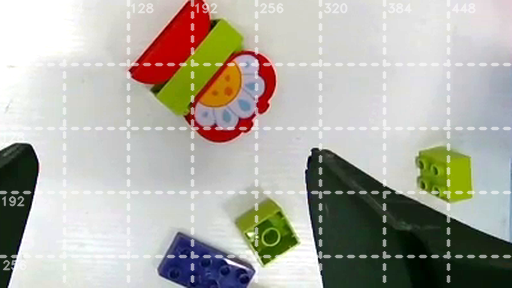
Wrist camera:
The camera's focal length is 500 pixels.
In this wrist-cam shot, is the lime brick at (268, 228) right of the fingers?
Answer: Yep.
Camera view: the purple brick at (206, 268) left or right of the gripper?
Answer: The purple brick at (206, 268)? right.
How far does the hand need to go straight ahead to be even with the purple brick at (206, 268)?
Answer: About 4.9 centimeters, forward only.
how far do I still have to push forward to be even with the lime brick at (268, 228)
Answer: That'd be 6.9 centimeters.
